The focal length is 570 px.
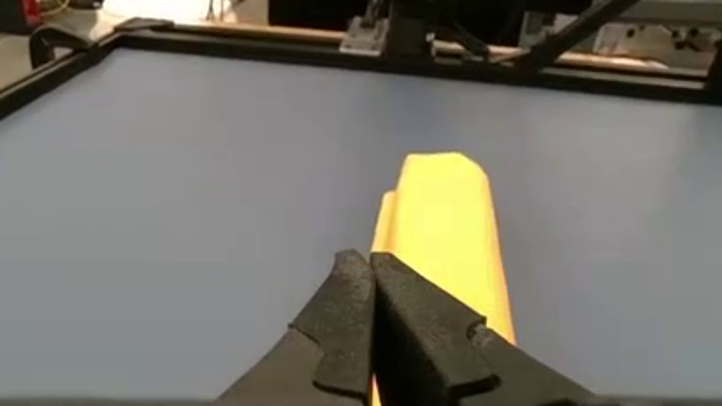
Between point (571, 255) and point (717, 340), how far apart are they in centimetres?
9.0

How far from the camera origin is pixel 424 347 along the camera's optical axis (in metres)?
0.071

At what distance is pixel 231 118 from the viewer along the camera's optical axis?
1.739 ft

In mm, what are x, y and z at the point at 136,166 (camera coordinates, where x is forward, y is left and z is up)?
(437, 178, 29)

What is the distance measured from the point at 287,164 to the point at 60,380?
0.816ft

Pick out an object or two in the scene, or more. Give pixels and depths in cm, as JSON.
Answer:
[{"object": "towel", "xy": [447, 227], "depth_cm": 31.7}]

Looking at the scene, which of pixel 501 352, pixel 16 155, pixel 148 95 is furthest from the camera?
pixel 148 95

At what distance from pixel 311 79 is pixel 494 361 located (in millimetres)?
602

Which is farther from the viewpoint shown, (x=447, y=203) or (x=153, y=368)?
(x=447, y=203)

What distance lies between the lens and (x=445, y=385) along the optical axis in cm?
6.4

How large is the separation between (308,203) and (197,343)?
153mm

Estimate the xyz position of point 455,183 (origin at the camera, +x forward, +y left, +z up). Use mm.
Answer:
(357, -58, 12)

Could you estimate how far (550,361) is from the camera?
297 millimetres

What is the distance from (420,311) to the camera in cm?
8.0

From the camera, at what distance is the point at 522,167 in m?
0.488

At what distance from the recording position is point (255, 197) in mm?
409

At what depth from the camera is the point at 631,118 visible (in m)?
0.608

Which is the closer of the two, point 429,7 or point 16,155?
point 16,155
